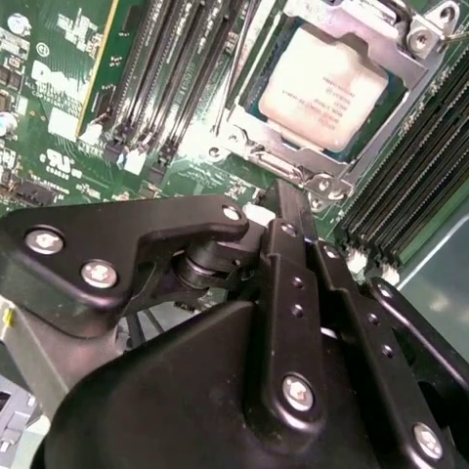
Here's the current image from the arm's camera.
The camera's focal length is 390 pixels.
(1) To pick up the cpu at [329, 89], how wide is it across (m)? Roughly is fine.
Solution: It measures about 0.04 metres.
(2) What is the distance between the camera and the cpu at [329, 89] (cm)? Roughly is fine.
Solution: Looks like 16 centimetres.
